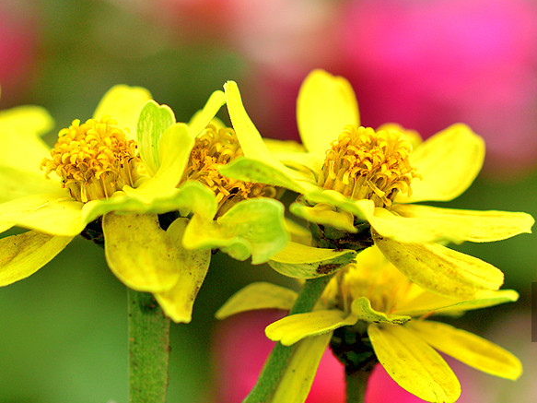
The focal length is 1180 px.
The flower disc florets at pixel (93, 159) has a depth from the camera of 13.1 cm.
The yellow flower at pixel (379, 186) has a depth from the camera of 14.1 cm.
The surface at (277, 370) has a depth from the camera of 13.0 cm.
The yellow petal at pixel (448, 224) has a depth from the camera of 12.5 cm.
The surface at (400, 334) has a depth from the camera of 13.7 cm.
